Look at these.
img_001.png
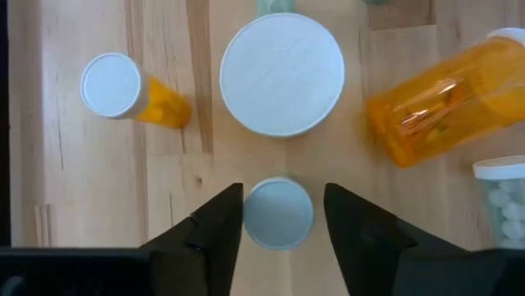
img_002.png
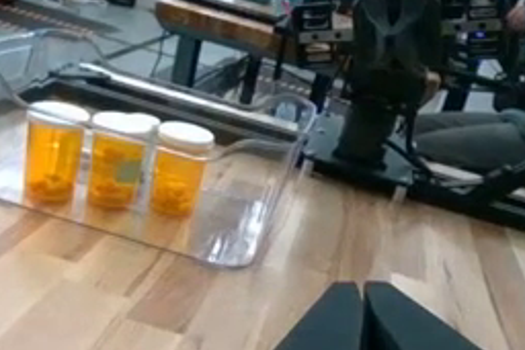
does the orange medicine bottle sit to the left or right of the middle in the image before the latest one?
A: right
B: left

A

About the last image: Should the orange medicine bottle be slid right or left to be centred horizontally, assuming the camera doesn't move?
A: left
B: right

B

